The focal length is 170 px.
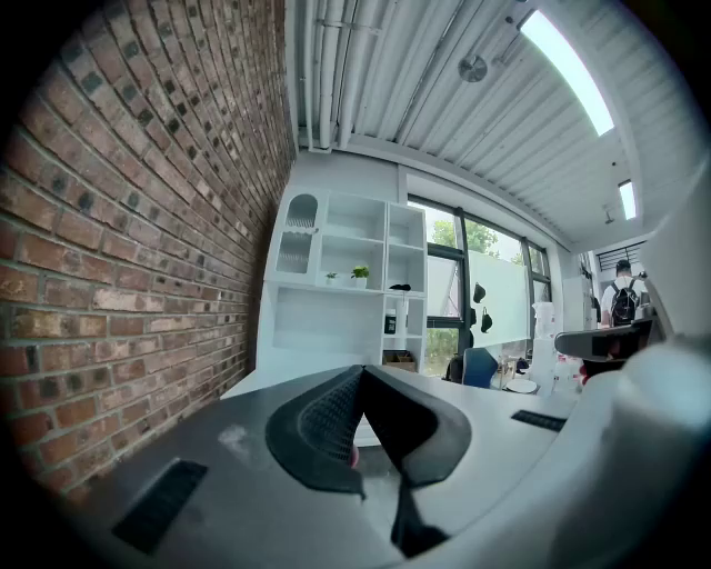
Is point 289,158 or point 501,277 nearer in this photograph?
point 289,158

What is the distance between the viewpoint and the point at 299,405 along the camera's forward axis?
6.0 centimetres

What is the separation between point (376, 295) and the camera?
3.368 ft

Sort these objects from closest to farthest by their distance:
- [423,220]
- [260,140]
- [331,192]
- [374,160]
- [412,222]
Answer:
[260,140]
[331,192]
[423,220]
[412,222]
[374,160]

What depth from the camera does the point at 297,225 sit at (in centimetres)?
93.2

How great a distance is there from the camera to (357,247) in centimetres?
111.4

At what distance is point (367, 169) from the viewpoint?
146.6 centimetres

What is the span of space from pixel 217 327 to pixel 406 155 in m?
2.062

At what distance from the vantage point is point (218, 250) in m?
0.577

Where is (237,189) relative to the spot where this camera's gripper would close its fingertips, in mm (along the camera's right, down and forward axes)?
(-565, -488, 503)

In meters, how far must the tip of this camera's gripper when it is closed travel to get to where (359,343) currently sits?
1.172

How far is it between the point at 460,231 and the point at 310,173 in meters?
1.854

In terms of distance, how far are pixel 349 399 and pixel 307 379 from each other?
0.090 ft

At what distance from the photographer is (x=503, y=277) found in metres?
2.030

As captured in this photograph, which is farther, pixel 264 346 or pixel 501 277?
pixel 501 277

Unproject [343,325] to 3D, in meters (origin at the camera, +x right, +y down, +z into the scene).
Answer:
(-0.109, 0.303, 1.212)

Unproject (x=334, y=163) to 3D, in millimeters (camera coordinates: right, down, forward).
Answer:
(-228, -1158, 1410)

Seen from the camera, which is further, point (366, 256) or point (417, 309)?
point (366, 256)

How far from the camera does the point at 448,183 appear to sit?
1647 millimetres

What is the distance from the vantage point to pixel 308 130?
1013 millimetres

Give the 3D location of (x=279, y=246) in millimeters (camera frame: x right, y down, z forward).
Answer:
(-447, -214, 885)

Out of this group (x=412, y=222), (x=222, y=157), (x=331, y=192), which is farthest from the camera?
(x=412, y=222)

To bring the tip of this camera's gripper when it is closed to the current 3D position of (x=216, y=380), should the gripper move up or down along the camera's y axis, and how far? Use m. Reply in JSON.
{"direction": "down", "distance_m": 0.387}

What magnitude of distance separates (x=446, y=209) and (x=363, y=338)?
6.328 ft

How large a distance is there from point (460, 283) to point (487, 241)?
93.3cm

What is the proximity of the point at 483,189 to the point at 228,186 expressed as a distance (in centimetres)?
248.6

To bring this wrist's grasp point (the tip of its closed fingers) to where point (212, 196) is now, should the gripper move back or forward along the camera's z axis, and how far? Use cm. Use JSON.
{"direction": "forward", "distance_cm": 35.7}
